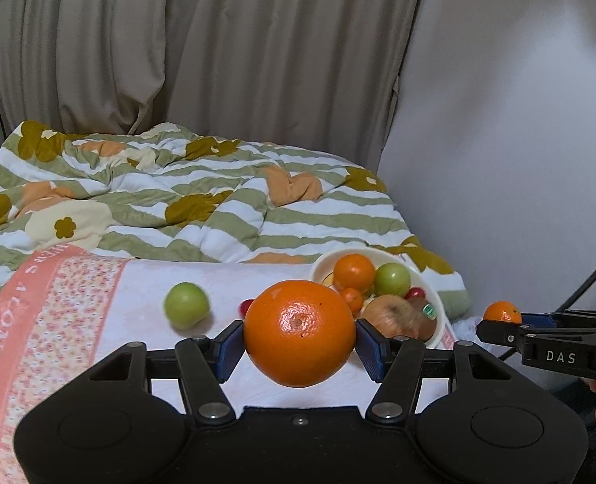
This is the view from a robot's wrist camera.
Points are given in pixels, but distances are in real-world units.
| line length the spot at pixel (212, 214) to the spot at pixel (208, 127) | 85.6 cm. |
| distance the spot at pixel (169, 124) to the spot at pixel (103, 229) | 76.7 cm. |
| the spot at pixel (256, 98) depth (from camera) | 129.5 cm. |
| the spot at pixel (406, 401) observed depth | 6.3 cm. |
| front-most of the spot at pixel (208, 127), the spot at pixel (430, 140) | The spot at pixel (430, 140). |
